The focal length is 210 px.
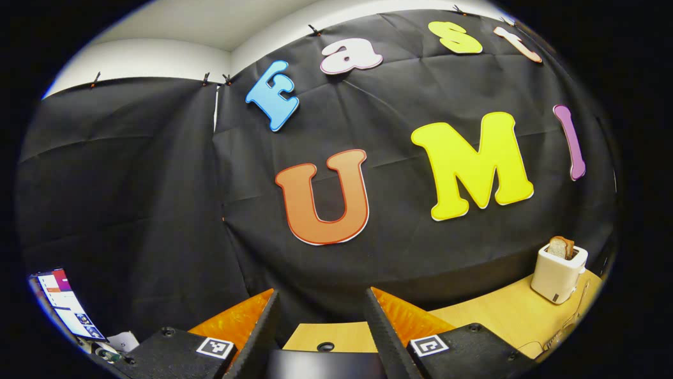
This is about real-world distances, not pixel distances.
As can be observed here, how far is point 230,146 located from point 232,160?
0.070 metres

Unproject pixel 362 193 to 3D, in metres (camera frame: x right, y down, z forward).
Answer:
(0.069, 0.013, 0.532)

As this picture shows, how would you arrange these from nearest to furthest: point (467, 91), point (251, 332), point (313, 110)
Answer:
point (251, 332) < point (467, 91) < point (313, 110)

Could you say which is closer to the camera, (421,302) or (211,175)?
(421,302)

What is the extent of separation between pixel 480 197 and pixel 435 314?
42.0 centimetres

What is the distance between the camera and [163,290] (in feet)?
1.375

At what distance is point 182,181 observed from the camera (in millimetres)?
597

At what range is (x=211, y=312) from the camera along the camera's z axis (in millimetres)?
505

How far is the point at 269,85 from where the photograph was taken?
0.676 metres

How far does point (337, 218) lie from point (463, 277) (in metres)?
0.421

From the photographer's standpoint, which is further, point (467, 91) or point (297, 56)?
point (297, 56)

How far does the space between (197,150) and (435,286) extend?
3.277 feet

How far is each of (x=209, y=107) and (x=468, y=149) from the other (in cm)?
101.7

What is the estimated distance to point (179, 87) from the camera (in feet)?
1.973

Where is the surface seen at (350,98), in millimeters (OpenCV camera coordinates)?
(47, -317, 565)

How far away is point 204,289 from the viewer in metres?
0.528

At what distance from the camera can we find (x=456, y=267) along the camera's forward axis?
0.445 m

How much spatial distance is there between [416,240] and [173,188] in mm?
822

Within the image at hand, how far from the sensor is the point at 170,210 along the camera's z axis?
535mm

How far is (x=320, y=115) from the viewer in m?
0.605

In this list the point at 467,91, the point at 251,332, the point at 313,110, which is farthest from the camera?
the point at 313,110

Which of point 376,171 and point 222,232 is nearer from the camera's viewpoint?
point 376,171

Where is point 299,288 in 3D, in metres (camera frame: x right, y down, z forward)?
(-0.116, 0.360, 0.571)
